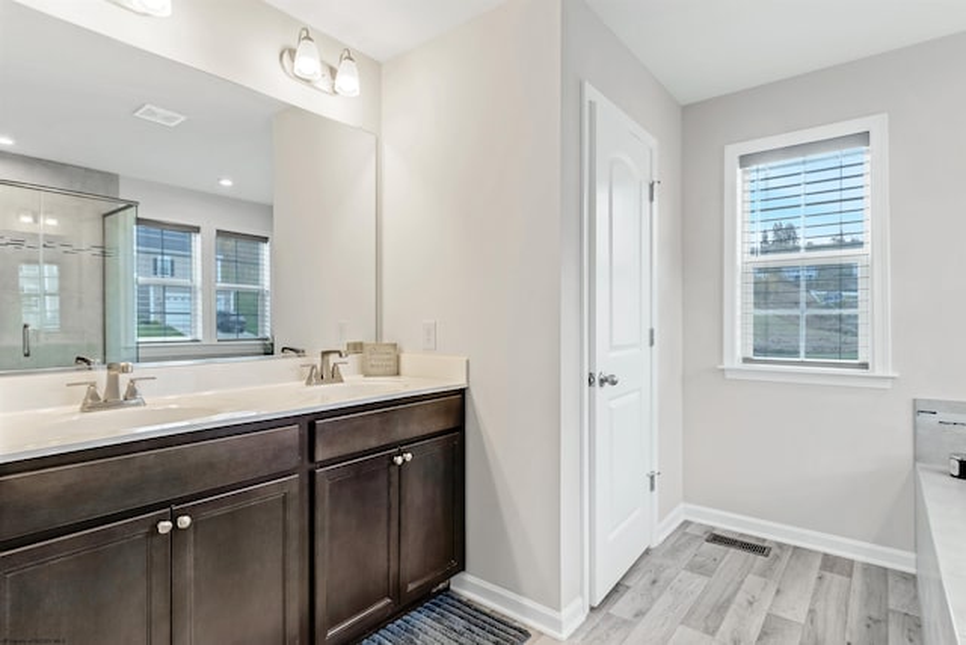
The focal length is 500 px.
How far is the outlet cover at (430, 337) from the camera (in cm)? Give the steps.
Opposite edges: (429, 320), (429, 351)
True size ~ 14.0 cm
Apparent size = 351 - 320 = 31 px
Distance = focal length * true size / apparent size = 500 * 14.0 / 31 = 225.8 cm
